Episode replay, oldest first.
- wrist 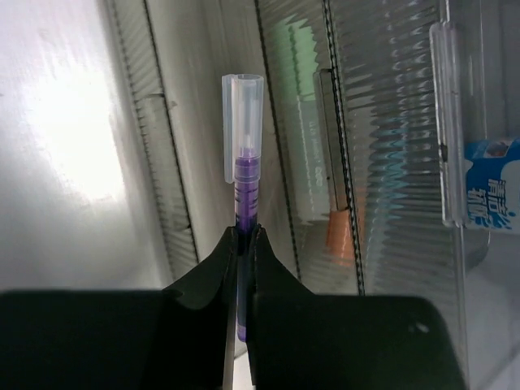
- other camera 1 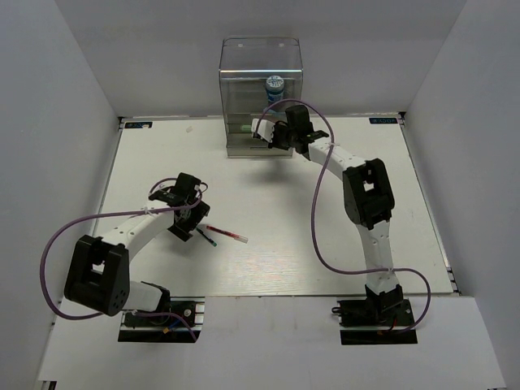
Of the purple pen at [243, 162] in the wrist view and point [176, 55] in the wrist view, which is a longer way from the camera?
point [176, 55] in the wrist view
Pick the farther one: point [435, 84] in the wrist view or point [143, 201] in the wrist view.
point [143, 201] in the wrist view
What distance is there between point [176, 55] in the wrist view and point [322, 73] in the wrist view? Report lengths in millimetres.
111
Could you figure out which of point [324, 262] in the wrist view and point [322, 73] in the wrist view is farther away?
point [324, 262] in the wrist view
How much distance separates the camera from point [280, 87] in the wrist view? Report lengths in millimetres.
180
